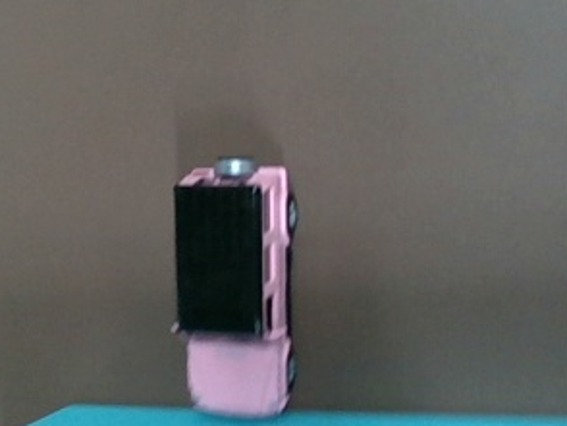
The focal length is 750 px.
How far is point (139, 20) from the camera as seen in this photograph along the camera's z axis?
1.276 feet

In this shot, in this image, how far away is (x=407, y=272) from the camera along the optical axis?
1.220 feet

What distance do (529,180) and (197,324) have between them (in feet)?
0.550

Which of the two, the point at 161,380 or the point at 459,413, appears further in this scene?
the point at 161,380

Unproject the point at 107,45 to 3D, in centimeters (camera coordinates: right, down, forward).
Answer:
(-9.5, -9.0, 39.4)

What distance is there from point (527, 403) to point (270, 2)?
230 millimetres

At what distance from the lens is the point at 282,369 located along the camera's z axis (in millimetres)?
365

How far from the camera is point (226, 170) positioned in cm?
36.7

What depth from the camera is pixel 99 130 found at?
399mm

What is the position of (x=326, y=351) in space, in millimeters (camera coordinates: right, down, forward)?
(21, 71, 382)

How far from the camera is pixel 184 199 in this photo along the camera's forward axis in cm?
34.7

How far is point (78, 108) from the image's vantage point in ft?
1.313

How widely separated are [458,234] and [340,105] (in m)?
0.084

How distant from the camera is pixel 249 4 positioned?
0.377m

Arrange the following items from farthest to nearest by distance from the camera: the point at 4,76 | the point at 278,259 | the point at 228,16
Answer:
the point at 4,76, the point at 228,16, the point at 278,259

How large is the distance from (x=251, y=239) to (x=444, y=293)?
0.326 feet

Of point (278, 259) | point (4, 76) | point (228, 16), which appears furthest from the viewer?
point (4, 76)

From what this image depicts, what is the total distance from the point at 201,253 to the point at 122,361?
0.100m

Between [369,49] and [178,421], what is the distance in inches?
8.18

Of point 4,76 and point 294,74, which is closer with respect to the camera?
point 294,74

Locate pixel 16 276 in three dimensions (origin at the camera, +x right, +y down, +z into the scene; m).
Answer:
(-0.154, 0.037, 0.416)

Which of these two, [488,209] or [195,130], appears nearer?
[488,209]

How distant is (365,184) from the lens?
14.69 inches
